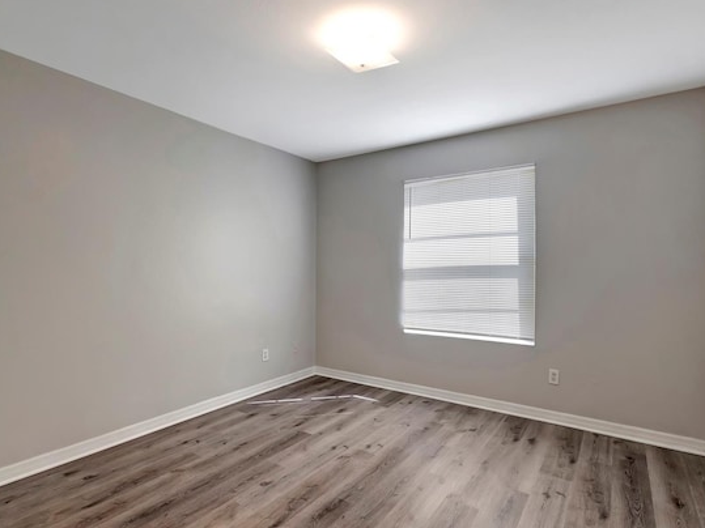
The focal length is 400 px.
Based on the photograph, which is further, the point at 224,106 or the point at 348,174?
the point at 348,174

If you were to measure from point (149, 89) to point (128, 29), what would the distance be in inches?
30.7

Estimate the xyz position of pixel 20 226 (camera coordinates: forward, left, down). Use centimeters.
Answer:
(249, 204, -23)

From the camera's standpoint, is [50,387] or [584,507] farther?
[50,387]

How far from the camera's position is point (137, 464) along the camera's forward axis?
2630 millimetres

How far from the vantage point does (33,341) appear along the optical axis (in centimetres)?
255

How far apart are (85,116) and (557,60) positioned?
3153 millimetres

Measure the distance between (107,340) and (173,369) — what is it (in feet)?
1.99

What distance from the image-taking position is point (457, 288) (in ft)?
12.7

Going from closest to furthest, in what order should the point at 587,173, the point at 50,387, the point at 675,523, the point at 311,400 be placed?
the point at 675,523 → the point at 50,387 → the point at 587,173 → the point at 311,400

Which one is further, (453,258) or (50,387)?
(453,258)

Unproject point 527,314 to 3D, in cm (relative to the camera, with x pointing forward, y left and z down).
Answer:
(345, -155, 44)

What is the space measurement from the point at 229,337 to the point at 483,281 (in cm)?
247

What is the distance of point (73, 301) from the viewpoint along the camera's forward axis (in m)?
2.74

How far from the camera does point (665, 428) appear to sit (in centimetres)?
281

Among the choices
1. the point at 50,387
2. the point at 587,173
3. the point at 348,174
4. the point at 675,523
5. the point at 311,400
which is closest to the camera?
the point at 675,523

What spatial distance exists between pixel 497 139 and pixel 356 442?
2.87m

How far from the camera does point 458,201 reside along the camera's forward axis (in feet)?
12.7

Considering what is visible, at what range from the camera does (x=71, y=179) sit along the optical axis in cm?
273

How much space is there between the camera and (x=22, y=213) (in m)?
2.50

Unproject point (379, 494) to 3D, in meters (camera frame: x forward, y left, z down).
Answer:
(2.27, -0.16, 1.33)

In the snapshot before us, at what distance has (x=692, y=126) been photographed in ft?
8.99

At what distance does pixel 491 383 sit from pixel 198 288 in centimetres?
278
